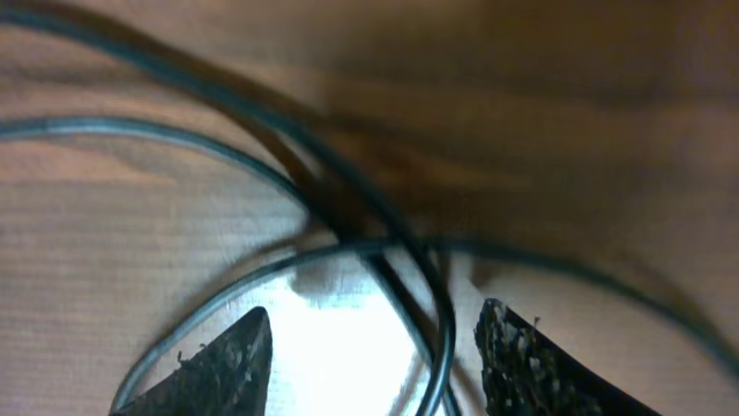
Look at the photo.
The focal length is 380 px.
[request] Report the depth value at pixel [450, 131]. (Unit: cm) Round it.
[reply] 10 centimeters
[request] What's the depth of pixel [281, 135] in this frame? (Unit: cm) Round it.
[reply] 11 centimeters
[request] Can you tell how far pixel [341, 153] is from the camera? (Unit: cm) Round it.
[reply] 11 centimeters
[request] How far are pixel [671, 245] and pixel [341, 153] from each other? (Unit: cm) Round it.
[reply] 10 centimeters
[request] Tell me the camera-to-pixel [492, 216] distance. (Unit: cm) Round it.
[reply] 11 centimeters
